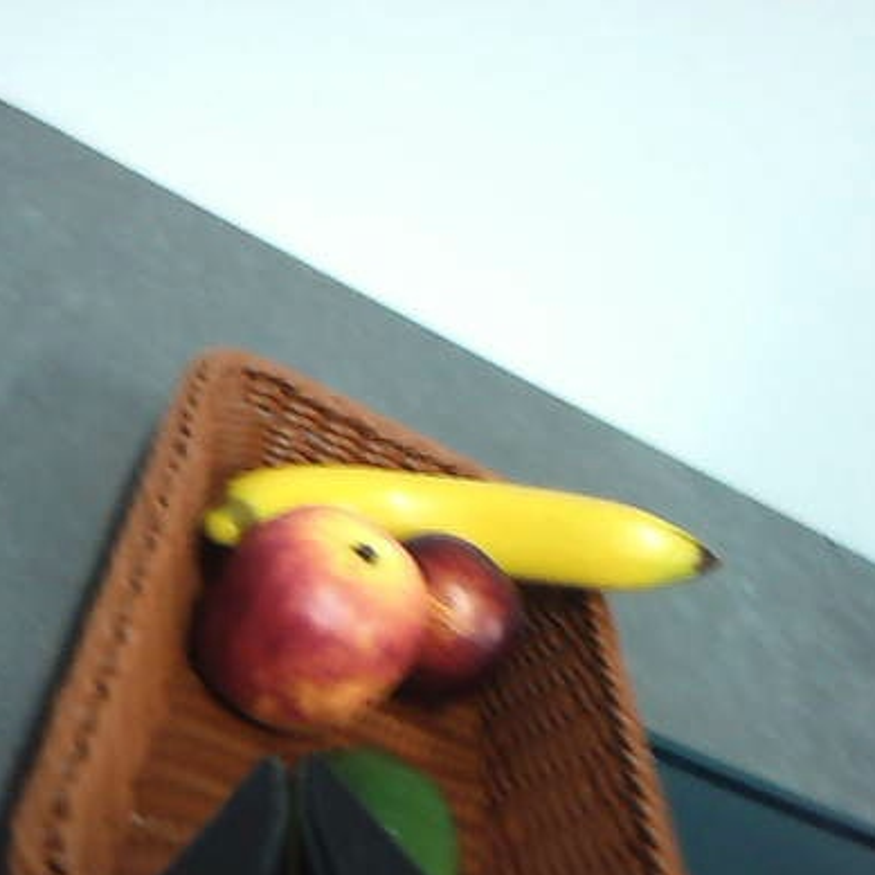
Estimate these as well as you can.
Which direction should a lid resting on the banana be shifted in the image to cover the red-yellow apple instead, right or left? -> Left
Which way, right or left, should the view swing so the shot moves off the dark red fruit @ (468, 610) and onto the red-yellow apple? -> Left
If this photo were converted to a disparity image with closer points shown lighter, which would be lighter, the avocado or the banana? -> The avocado
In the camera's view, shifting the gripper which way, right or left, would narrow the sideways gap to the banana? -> Right
